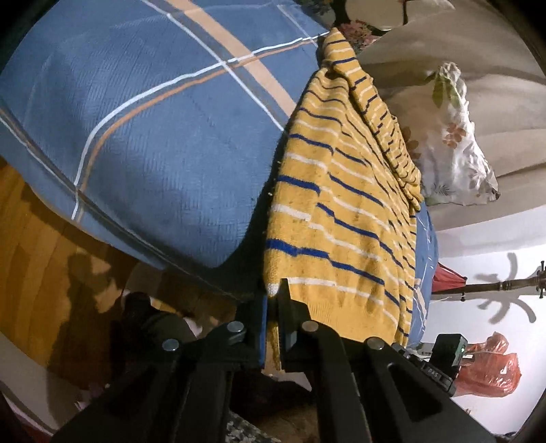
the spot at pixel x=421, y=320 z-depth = 0.482 m
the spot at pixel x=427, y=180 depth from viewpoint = 0.535 m
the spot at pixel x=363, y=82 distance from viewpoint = 0.266 m
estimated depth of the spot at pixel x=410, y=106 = 0.382 m
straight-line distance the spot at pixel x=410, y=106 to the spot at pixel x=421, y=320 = 0.609 m
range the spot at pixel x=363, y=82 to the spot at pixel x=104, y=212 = 0.387 m
